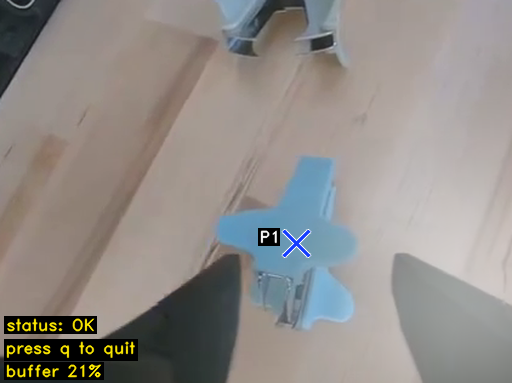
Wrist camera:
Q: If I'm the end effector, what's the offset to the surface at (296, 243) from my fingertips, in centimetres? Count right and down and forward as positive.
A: -0.8, -0.7, 0.1
